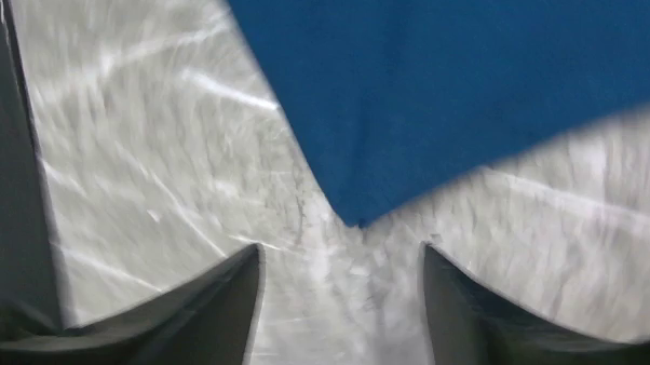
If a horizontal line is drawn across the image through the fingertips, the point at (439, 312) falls below it.
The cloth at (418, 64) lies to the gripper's right.
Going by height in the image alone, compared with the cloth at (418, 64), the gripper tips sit lower.
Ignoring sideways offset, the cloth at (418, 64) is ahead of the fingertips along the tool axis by 10 centimetres.
